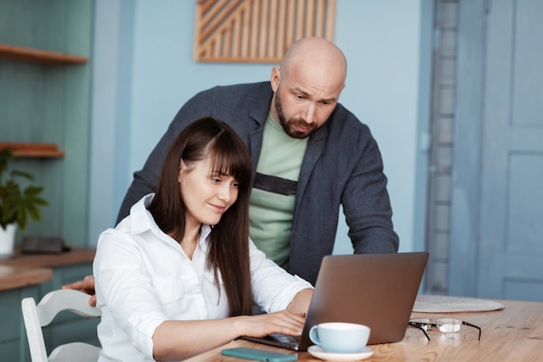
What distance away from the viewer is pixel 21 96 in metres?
4.25

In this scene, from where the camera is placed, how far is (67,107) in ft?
14.3

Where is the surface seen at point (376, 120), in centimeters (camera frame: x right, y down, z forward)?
(46, -26, 395)

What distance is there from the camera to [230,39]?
166 inches

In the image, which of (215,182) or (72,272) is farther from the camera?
(72,272)

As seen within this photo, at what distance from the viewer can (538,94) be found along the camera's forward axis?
4.27 metres

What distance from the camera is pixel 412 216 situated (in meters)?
3.93

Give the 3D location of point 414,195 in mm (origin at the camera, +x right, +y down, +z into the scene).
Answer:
(625, 63, 3953)

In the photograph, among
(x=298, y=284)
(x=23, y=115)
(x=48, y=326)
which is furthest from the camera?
(x=23, y=115)

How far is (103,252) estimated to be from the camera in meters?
1.95

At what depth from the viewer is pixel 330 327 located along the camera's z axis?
168cm

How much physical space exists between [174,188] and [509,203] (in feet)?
8.62

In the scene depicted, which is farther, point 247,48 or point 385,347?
point 247,48

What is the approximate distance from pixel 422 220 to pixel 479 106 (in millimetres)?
653

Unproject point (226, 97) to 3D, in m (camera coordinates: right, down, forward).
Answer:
(-0.14, -0.25, 2.75)

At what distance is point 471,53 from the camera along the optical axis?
4.42 m

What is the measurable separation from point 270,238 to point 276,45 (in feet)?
5.45

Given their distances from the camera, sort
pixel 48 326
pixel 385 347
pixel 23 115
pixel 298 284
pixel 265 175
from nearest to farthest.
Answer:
pixel 385 347
pixel 298 284
pixel 265 175
pixel 48 326
pixel 23 115

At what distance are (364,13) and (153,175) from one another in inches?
68.7

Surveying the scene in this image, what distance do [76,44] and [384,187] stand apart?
85.2 inches

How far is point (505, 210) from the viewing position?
14.3 ft

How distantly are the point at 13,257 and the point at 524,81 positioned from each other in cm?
246
